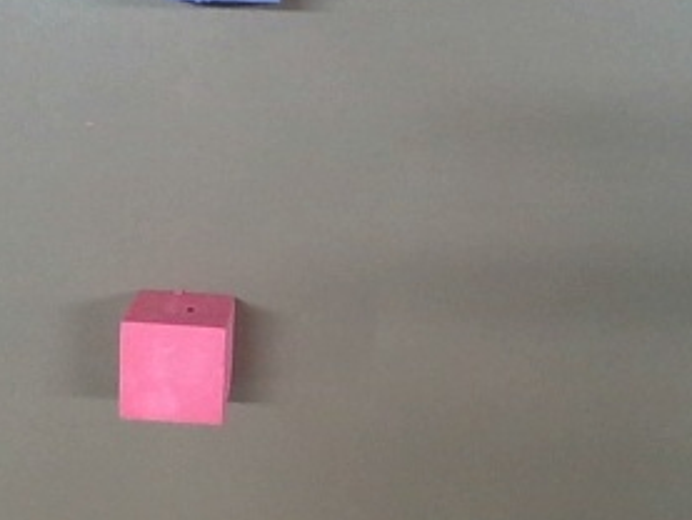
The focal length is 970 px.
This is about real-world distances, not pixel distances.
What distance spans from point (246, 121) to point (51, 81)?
11.7cm

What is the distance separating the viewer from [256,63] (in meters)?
0.56

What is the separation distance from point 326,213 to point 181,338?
4.59 inches

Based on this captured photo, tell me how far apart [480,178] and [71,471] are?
321 millimetres

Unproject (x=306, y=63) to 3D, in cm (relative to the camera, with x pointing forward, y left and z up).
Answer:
(56.6, 2.4, 11.6)

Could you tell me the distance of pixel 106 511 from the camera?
24.99 inches

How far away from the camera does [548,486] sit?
25.24 inches

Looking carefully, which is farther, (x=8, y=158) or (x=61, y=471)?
(x=61, y=471)

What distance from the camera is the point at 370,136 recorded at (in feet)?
1.90

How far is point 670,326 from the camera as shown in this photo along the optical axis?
61.6 cm

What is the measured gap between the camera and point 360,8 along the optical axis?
1.834 feet

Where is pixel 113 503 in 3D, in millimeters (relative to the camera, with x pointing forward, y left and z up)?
(634, 152, -158)

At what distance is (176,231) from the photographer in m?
0.59

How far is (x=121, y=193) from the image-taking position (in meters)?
0.58

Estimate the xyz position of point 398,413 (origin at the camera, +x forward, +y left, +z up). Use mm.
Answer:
(624, -33, -97)

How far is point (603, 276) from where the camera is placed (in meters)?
0.61

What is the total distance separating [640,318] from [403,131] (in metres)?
0.19

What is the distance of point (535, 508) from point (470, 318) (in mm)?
138

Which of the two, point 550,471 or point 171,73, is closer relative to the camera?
point 171,73

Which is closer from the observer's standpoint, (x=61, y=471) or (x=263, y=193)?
(x=263, y=193)

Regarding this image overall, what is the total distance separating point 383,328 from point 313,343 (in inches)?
1.76
